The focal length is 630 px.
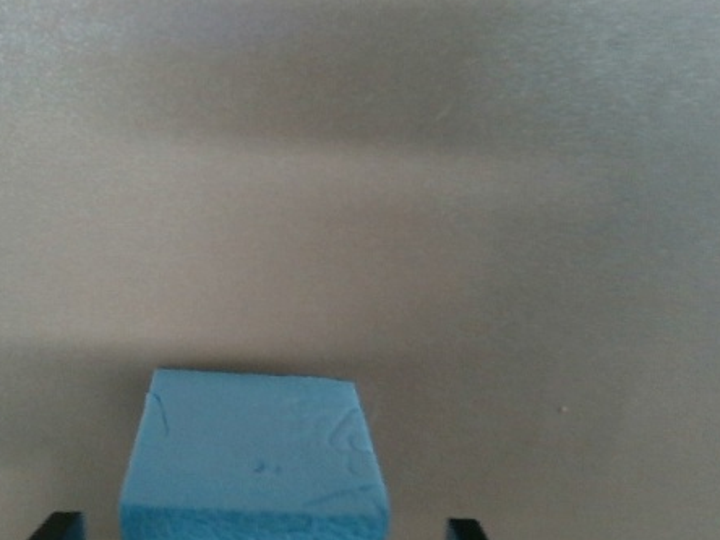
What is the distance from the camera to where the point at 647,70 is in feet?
0.55

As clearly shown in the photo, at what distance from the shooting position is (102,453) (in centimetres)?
17.8

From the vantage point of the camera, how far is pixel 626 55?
0.17 metres

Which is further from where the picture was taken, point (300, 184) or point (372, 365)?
point (372, 365)

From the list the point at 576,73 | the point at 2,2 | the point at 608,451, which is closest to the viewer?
the point at 2,2

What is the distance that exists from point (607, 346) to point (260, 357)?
10.3 cm

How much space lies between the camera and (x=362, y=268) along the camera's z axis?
0.565 feet

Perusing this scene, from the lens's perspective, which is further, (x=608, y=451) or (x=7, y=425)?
(x=608, y=451)

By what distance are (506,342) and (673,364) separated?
0.181 ft

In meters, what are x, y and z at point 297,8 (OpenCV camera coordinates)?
(-0.015, -0.060, 0.148)

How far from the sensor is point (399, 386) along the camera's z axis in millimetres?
187

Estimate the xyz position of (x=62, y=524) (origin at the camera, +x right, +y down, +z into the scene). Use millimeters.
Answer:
(-68, 58, 133)

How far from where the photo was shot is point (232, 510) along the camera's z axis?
123 mm

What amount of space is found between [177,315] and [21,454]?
0.07m

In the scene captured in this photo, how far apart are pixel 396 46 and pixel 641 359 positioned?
119 millimetres

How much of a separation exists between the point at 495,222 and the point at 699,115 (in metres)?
0.06

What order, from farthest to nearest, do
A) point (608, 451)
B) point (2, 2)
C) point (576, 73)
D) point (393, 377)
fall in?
point (608, 451) > point (393, 377) > point (576, 73) > point (2, 2)

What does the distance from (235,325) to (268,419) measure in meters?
0.03

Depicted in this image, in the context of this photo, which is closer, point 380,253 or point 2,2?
point 2,2

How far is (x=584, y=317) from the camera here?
18.8cm

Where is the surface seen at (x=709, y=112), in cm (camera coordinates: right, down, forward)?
(9.0, -4.0, 17.3)

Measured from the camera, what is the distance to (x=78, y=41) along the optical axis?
0.14m

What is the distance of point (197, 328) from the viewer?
17.0 cm
